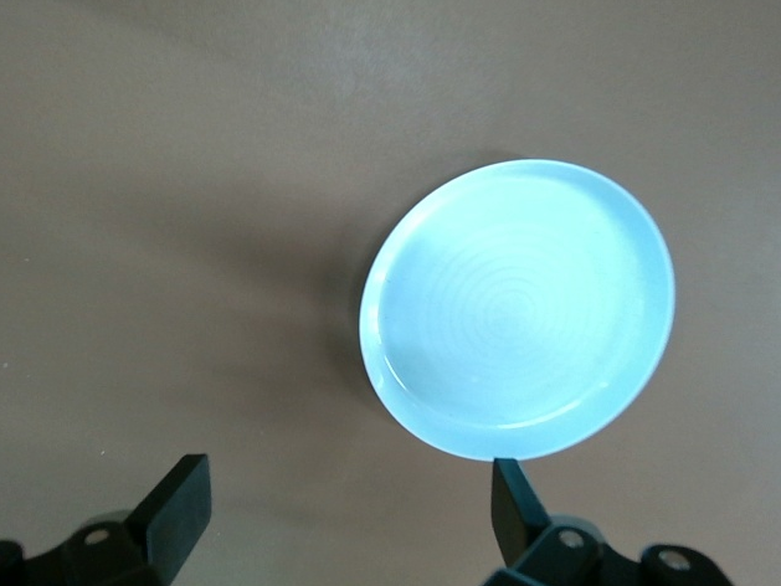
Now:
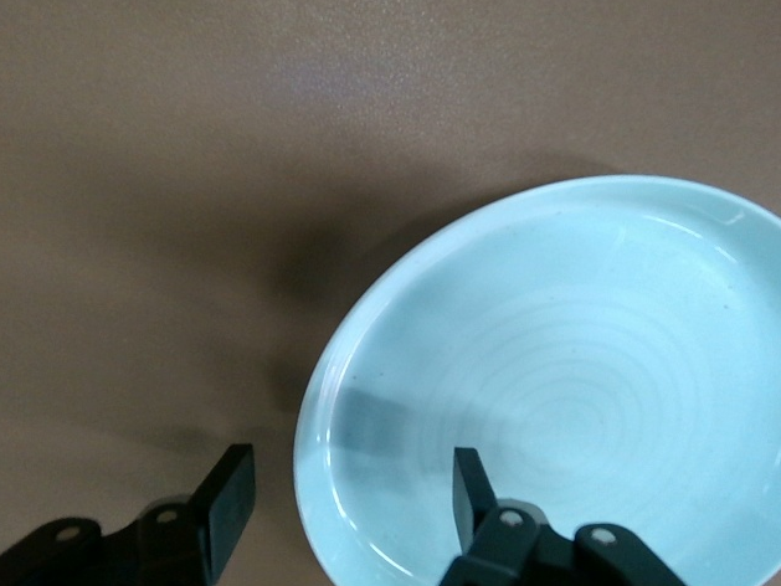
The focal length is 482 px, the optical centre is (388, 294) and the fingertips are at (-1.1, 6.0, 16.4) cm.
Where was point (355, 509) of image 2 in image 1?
[394, 371]
